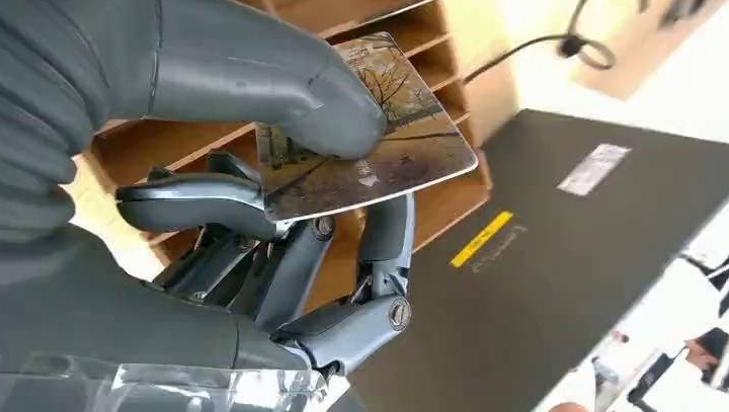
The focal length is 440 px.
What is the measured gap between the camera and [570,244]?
1.294ft

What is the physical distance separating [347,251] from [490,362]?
14.4cm

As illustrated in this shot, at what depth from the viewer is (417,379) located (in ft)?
1.149

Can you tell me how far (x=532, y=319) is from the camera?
35.3 cm

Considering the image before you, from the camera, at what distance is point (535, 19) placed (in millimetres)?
529

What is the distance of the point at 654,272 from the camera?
338 millimetres

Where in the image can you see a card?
[391, 147]

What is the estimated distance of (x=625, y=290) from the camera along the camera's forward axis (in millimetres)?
339

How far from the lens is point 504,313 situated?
367 mm

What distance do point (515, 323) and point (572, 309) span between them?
0.046m

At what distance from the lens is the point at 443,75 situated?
1.016ft

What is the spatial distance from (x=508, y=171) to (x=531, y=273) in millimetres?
160

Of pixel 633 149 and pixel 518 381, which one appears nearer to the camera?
pixel 518 381

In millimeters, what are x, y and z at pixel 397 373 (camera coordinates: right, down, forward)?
(28, 140, 360)

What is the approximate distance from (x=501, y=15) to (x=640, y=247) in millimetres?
290

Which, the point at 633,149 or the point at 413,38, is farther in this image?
the point at 633,149

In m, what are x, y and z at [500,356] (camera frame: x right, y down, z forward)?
(0.108, 0.120, 0.340)
